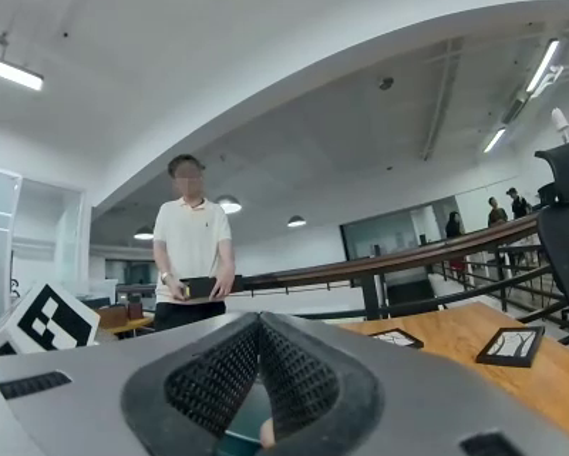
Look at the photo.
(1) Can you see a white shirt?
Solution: yes
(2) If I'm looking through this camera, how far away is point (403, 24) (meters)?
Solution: roughly 0.97 metres
